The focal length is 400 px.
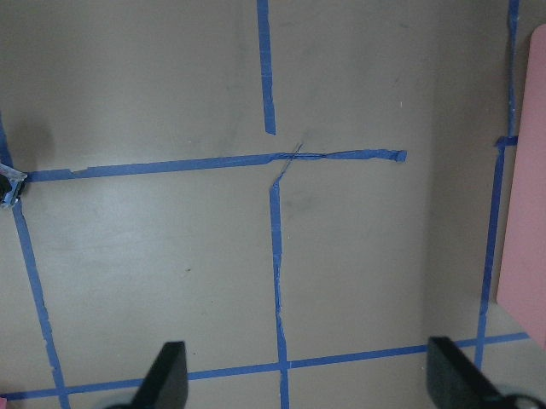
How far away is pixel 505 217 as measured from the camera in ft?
1.40

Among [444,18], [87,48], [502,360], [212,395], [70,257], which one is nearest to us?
[87,48]

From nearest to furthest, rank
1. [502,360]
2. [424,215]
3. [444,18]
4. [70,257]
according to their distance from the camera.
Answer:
[444,18] < [70,257] < [424,215] < [502,360]

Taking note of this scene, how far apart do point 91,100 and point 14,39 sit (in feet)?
0.25

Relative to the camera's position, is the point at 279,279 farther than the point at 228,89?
Yes

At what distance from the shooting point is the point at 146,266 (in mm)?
398

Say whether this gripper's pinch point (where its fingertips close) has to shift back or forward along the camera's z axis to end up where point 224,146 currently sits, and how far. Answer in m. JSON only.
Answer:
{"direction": "forward", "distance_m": 0.214}

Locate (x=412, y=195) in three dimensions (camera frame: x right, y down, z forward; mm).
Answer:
(142, -11, 407)

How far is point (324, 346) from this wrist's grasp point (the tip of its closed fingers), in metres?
0.31

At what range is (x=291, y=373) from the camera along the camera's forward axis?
45.1 cm

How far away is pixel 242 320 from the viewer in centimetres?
42.6

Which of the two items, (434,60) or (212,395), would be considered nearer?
(434,60)

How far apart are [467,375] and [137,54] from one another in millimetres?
342

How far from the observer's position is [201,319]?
1.381 ft

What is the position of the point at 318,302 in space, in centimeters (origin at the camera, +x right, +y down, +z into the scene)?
(4.8, 10.6, 43.0)

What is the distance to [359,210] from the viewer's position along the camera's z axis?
0.41m

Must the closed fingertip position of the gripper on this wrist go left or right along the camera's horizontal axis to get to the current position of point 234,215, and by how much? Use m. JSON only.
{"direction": "left", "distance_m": 0.052}

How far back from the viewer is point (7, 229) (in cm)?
37.5

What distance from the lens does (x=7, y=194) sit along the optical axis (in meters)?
0.36

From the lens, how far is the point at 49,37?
0.34m

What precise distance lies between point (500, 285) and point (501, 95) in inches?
8.09

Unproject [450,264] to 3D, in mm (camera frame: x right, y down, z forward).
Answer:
(193, 64, 434)

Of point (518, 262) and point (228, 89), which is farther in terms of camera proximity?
point (518, 262)

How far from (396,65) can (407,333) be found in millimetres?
293

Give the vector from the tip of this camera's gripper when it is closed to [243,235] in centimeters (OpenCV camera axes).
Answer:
(-4.3, -2.8, 24.0)

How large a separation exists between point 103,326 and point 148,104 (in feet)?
0.77

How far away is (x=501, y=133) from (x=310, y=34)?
8.53 inches
